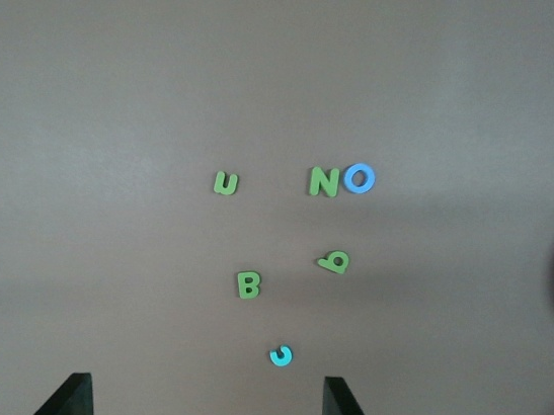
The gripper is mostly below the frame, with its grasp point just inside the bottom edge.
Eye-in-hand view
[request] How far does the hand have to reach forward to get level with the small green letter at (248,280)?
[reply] 11.9 inches.
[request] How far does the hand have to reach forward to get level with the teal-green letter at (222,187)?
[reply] 11.5 inches.
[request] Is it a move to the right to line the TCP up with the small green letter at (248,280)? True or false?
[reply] True.
